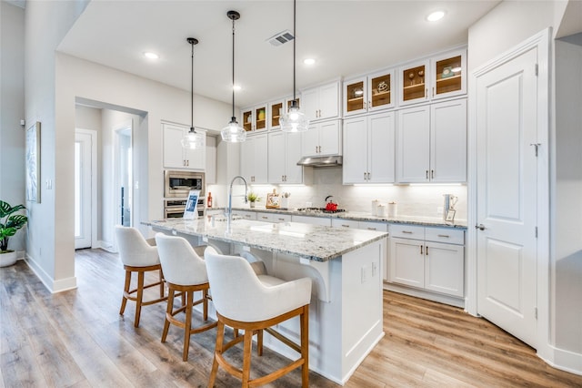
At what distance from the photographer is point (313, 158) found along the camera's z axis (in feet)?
14.8

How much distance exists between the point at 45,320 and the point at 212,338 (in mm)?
1760

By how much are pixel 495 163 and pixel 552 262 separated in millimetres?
944

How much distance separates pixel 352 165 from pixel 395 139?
69cm

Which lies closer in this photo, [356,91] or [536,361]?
[536,361]

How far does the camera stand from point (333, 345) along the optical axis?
1.89 metres

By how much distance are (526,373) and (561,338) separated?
0.39 m

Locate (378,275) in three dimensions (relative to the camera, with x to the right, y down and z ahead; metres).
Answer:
(0.73, 0.68, 2.37)

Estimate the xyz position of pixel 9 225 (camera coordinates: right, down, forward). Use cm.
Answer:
(-467, 52, 470)

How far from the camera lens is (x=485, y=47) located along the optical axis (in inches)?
107

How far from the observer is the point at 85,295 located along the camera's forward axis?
11.1 feet

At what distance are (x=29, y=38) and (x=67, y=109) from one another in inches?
99.9

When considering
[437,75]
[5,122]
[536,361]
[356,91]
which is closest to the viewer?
[536,361]

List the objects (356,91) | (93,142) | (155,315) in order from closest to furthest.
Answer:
(155,315) < (356,91) < (93,142)

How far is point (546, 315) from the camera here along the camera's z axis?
2.10 metres

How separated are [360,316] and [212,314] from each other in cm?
153

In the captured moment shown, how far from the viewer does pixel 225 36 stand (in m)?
3.12

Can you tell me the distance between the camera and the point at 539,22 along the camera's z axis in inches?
85.3

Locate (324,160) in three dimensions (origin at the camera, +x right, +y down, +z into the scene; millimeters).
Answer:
(510, -510, 4355)

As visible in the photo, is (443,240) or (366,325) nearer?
(366,325)

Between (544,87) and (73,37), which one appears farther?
(73,37)

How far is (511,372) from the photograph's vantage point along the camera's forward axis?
1.97 metres

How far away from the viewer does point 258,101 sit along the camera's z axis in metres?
5.42
